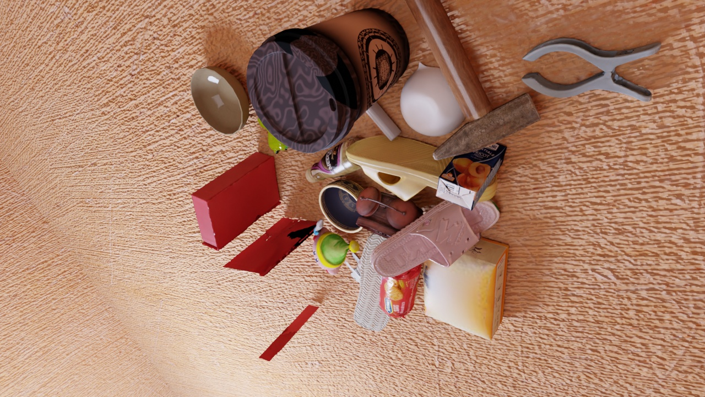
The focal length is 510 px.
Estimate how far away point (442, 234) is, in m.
0.830
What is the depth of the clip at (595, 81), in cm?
64.9
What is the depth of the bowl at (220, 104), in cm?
109.2
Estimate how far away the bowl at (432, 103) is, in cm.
81.1
